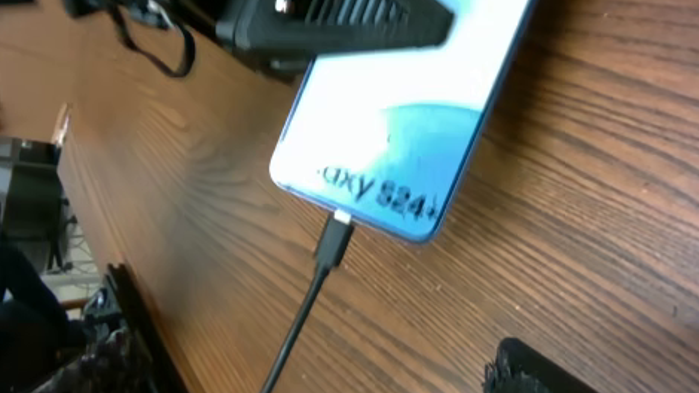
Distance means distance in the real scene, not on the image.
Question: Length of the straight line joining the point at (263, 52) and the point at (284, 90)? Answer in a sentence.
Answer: The straight-line distance between the point at (263, 52) and the point at (284, 90) is 0.170 m.

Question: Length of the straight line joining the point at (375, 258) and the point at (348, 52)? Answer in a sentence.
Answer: The straight-line distance between the point at (375, 258) and the point at (348, 52) is 0.133 m.

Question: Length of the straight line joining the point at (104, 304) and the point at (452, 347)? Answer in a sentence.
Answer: The straight-line distance between the point at (104, 304) and the point at (452, 347) is 0.434 m.

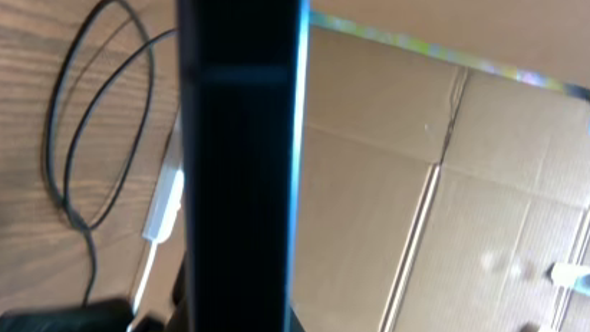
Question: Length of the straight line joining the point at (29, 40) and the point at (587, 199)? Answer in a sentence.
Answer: The straight-line distance between the point at (29, 40) and the point at (587, 199) is 1.088 m.

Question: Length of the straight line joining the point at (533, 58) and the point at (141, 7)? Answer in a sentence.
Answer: The straight-line distance between the point at (533, 58) and the point at (141, 7) is 0.801 m.

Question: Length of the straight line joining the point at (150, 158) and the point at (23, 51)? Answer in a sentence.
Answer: The straight-line distance between the point at (150, 158) and the point at (23, 51) is 0.295 m.

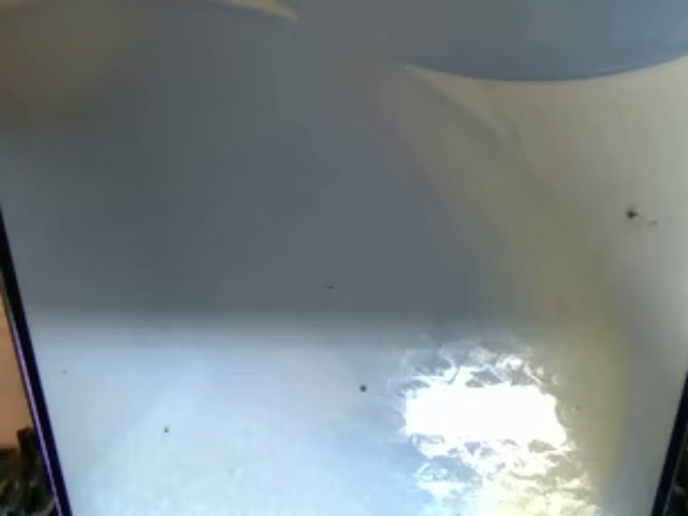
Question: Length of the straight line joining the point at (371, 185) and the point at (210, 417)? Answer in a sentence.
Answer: The straight-line distance between the point at (371, 185) and the point at (210, 417) is 0.034 m.

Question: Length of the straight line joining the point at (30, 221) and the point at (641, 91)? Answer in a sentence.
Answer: The straight-line distance between the point at (30, 221) and the point at (641, 91) is 0.060 m.

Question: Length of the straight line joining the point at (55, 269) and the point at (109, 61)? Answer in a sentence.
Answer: The straight-line distance between the point at (55, 269) and the point at (109, 61) is 0.023 m.

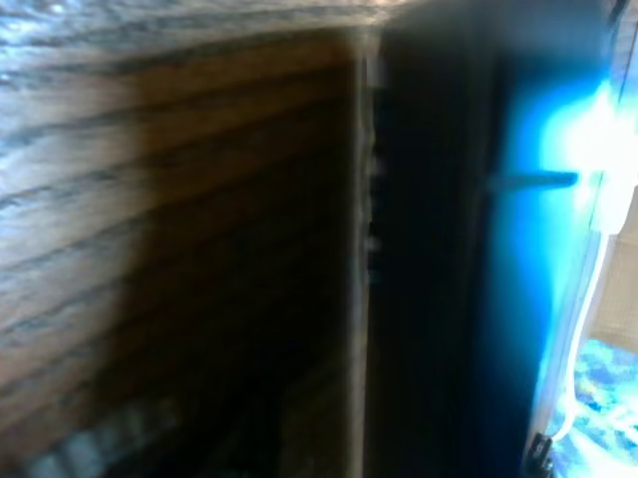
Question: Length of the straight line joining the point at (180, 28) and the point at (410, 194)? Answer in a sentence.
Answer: The straight-line distance between the point at (180, 28) and the point at (410, 194) is 0.047 m.

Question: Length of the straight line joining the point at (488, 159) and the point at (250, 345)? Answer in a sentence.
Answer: The straight-line distance between the point at (488, 159) and the point at (250, 345) is 0.058 m.

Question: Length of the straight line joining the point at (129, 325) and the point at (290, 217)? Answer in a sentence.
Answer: The straight-line distance between the point at (129, 325) and the point at (290, 217) is 0.036 m.

